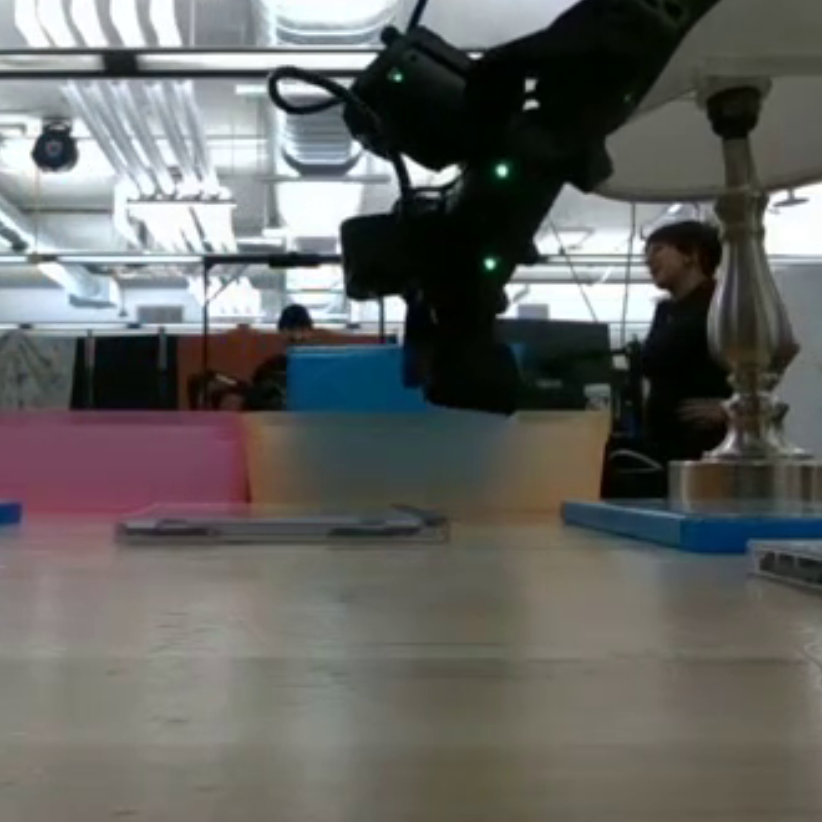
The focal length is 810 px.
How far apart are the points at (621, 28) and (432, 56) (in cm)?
10.7
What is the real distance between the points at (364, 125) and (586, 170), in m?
0.137
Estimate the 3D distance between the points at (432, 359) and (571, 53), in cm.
18.2
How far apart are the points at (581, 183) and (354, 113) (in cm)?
14.2
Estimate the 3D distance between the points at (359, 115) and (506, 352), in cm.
16.8
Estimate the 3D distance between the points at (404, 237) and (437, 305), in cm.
4.7
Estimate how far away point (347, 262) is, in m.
0.490
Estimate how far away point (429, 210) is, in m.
0.513
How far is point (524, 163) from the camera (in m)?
0.439
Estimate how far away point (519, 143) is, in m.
0.440
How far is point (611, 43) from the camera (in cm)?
42.7
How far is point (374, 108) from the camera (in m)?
0.478
